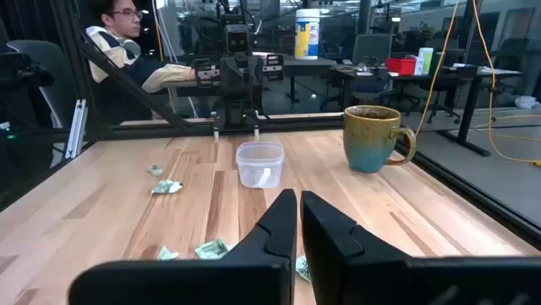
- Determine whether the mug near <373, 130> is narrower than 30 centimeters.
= Yep.
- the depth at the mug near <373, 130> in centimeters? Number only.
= 47.4
